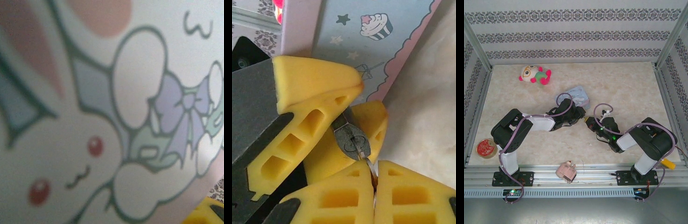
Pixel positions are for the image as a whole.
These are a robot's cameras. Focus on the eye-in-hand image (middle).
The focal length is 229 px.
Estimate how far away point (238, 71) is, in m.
0.108
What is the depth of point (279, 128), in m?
0.084
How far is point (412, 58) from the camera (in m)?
0.168
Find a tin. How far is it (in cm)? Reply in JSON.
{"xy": [376, 10], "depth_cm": 11.5}
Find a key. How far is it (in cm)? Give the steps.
Position in the image: (353, 142)
Edges: (337, 145), (362, 131)
Apparent size = √((362 - 337)² + (145 - 131)²) = 29 px
Actual size ≈ 1.3 cm
Distance from the camera = focal length · actual size / apparent size = 229 · 1.3 / 29 = 10.3 cm
